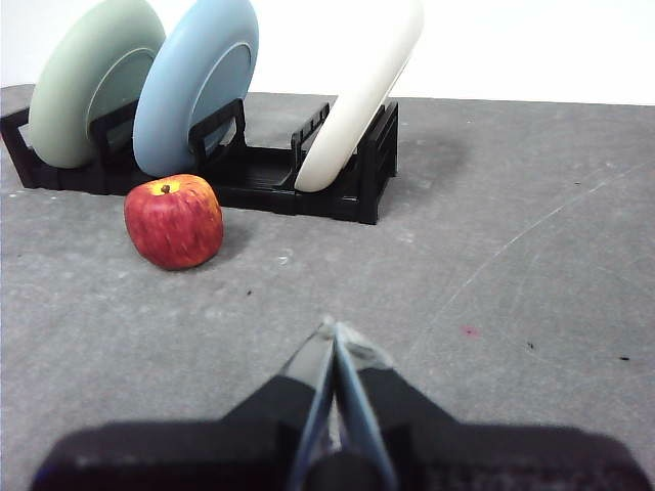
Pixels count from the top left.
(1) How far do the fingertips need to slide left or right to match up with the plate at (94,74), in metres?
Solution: 0.216 to the left
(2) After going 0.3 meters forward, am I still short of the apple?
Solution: No.
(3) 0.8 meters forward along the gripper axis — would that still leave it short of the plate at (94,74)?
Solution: No.
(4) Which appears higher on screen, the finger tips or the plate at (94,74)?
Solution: The plate at (94,74).
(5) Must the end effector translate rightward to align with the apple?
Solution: No.
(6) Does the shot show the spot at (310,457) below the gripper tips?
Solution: Yes.
